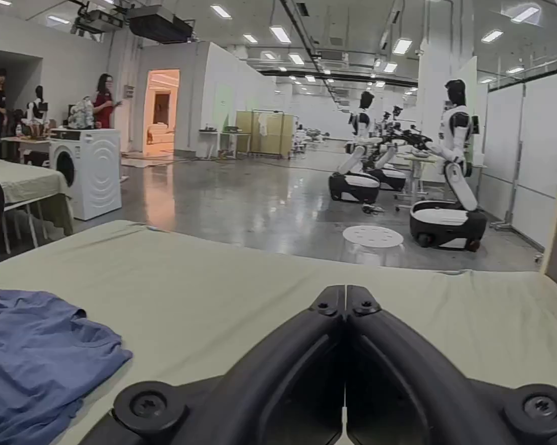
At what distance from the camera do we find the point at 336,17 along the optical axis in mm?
6823

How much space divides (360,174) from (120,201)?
310.0 centimetres

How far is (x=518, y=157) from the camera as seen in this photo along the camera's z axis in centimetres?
236.6

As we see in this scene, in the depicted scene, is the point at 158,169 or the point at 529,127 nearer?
the point at 529,127

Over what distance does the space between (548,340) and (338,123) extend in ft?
24.054

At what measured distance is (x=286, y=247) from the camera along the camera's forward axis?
2.369m

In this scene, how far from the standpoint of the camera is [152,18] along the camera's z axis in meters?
5.071

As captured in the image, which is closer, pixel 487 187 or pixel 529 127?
pixel 529 127

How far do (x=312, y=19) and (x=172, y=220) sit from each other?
304.08 inches

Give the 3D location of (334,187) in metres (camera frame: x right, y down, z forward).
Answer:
(0.750, -0.468, 3.787)

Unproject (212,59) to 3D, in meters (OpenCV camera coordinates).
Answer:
(-1.873, -3.989, 6.403)

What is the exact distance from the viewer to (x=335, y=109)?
715.2 centimetres

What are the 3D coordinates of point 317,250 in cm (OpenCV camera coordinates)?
(31.3, 23.5, 232.2)

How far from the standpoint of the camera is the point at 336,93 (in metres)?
7.257

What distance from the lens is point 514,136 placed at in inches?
94.77

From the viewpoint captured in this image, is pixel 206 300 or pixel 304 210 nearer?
pixel 206 300

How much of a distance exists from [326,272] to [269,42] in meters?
8.165

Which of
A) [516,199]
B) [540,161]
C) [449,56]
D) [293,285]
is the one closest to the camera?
[293,285]

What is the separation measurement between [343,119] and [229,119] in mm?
3183

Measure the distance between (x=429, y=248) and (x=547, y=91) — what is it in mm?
2037

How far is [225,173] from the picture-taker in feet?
18.256

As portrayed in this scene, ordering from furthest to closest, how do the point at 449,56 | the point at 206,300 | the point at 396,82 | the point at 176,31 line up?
the point at 396,82
the point at 176,31
the point at 449,56
the point at 206,300

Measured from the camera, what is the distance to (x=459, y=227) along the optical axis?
82.03 inches
